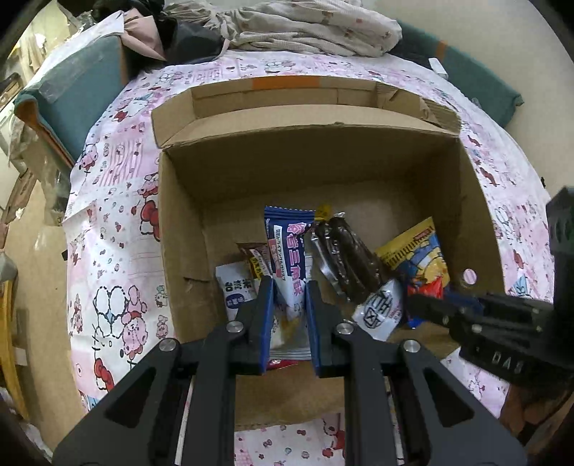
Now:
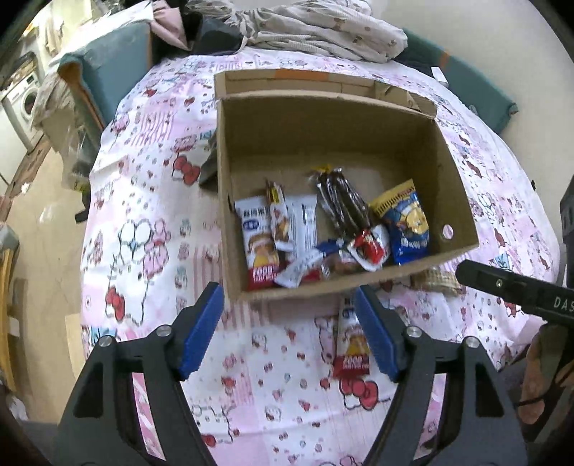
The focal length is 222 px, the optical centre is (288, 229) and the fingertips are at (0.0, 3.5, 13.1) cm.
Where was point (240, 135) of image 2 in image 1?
[202, 183]
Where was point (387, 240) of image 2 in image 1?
[400, 297]
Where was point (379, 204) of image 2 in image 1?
[391, 254]
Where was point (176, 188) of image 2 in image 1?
[147, 245]
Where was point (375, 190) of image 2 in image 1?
[385, 232]
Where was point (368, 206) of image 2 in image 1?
[377, 257]
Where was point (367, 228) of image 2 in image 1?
[376, 288]
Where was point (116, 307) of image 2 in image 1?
[106, 381]
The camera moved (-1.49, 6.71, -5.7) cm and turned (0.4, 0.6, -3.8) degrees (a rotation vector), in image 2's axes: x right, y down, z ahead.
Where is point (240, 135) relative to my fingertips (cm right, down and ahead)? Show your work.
In image 1: (202, 183)
Lens distortion: too large to triangulate
Depth by eye ≈ 23.2 cm
Right of the camera ≈ -5.5 cm
Down from the camera ≈ -10.8 cm
From the fingertips = (right, down, depth) − fingertips = (-5.5, -10.8, 23.2) − (0.0, 3.5, 13.1) = (-5.5, -14.3, 10.1) cm
Between the fingers? no
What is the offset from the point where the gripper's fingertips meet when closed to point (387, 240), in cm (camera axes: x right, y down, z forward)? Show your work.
In image 1: (400, 297)
Lens distortion: too large to triangulate
Depth by eye ≈ 26.7 cm
Right of the camera ≈ 12.8 cm
Down from the camera ≈ 1.4 cm
From the fingertips = (right, down, depth) − fingertips = (12.8, 1.4, 26.7) − (0.0, 3.5, 13.1) = (12.8, -2.1, 13.6) cm
Between the fingers? no
